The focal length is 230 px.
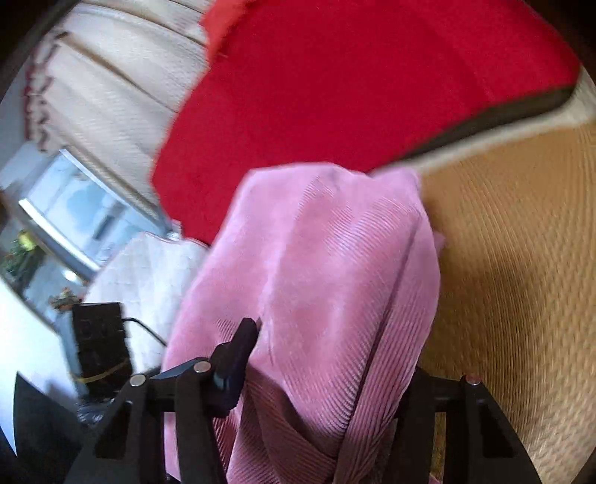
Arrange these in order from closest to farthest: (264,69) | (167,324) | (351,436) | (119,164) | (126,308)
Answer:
1. (351,436)
2. (264,69)
3. (167,324)
4. (126,308)
5. (119,164)

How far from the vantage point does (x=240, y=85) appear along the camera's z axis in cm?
42.8

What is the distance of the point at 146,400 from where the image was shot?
0.187ft

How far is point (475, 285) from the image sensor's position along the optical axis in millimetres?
144

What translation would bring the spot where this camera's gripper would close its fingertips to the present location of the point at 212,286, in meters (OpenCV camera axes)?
(-0.067, -0.018, 0.033)

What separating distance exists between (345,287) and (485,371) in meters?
0.117

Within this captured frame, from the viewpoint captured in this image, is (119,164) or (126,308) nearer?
(126,308)

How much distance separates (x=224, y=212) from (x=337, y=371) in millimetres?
622

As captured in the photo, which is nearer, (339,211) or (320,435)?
(320,435)

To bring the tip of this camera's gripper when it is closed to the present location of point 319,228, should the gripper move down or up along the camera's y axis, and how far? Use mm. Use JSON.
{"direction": "up", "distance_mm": 56}

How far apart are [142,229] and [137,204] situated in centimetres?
17.8

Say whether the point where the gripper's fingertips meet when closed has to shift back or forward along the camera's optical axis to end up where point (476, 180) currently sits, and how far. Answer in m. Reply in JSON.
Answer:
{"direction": "forward", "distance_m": 0.063}

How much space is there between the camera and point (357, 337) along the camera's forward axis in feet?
0.289

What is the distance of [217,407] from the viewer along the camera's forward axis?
6.7cm

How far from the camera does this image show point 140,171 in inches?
40.41

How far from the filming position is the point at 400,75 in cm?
25.2

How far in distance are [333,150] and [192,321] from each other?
1.196 ft

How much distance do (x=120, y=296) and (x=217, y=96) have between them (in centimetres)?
79.0

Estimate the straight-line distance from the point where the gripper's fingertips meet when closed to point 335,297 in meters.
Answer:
0.036

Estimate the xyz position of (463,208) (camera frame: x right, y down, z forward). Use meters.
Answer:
(0.165, -0.054, 0.189)

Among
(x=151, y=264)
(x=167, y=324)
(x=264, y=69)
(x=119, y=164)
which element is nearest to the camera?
(x=264, y=69)

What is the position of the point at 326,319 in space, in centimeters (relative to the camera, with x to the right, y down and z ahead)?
(1.1, 2.6, 10.0)

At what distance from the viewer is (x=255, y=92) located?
0.418m

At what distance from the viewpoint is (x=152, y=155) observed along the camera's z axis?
0.942 meters

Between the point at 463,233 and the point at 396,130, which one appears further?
the point at 396,130

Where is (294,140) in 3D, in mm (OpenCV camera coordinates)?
(-16, -245, 419)

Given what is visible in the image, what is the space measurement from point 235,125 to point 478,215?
55.0 centimetres
